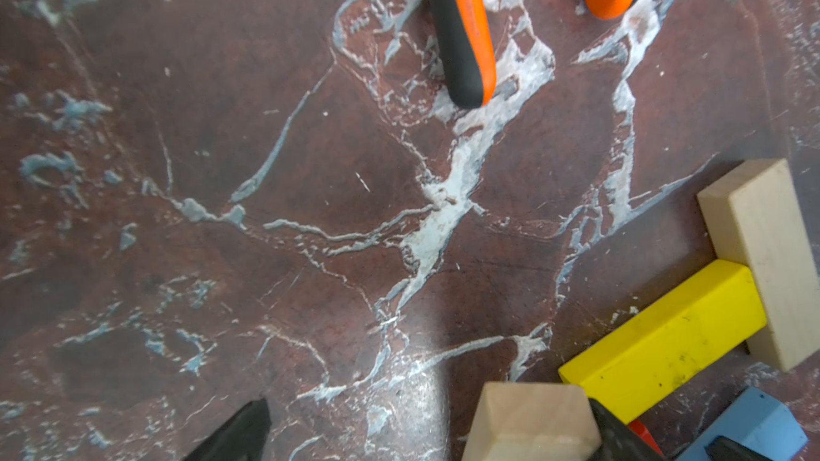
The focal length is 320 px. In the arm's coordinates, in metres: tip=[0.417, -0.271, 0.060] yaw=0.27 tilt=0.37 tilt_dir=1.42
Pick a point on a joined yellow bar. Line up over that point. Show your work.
Joined yellow bar: at (696, 323)
Spot straight below the gripper: (406, 349)
Offset right in the image ≈ 0.123 m
Offset up in the image ≈ 0.010 m
Image right, in the arm's axes = (cos(yaw), sin(yaw)) = (cos(0.27), sin(0.27)) = (0.964, 0.267)
Image up, in the arm's axes = (-sin(yaw), cos(yaw)) = (-0.267, 0.964)
Move = offset right * image right + offset up * image up = 0.123 * (0.964, 0.267) + 0.010 * (-0.267, 0.964) = (0.116, 0.042) m
New position = tip + move = (0.417, -0.271) + (0.116, 0.042) = (0.533, -0.229) m
Length of the move = sqrt(0.116^2 + 0.042^2) = 0.123 m
Lined up already (within 0.02 m)? 0.123 >= 0.02, so no
